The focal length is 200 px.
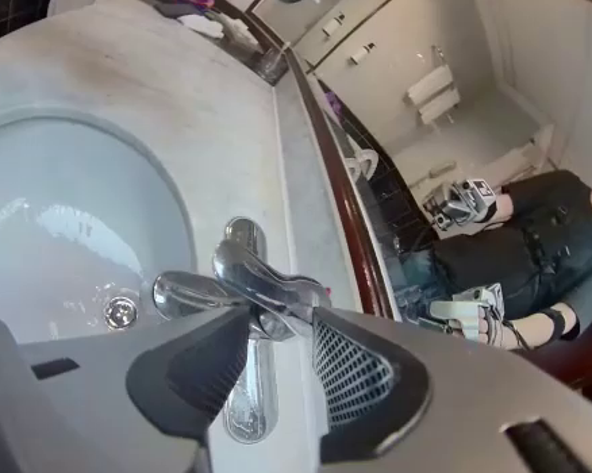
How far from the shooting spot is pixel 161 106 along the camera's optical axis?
25.0cm

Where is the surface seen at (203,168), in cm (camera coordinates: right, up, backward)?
(-13.9, 10.0, -27.5)

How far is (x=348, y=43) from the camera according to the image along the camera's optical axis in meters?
0.885

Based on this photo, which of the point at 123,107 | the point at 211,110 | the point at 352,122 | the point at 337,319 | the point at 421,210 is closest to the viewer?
the point at 337,319

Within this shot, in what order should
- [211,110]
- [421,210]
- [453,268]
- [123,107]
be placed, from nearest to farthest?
[123,107]
[211,110]
[453,268]
[421,210]

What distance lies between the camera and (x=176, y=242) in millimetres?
222

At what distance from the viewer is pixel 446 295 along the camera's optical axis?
0.617m

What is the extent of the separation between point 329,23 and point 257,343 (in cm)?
148.3

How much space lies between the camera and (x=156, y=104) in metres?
0.243

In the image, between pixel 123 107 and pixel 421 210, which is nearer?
pixel 123 107

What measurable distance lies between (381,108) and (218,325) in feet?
5.564

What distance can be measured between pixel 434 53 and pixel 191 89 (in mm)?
1566

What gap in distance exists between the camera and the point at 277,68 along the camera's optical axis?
0.613 meters

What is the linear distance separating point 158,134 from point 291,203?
0.252 meters

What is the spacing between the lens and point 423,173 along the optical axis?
1.523m

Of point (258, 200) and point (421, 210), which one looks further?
point (421, 210)

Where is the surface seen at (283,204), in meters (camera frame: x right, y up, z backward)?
(-0.024, 0.059, -0.377)

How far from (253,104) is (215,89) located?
12.3 centimetres

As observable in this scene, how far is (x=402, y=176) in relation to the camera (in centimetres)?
167.1

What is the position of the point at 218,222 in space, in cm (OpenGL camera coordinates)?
(-10.4, 1.7, -26.2)

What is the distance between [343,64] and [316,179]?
47.51 inches

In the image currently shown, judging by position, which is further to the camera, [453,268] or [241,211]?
[453,268]

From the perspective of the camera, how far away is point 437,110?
121.8cm
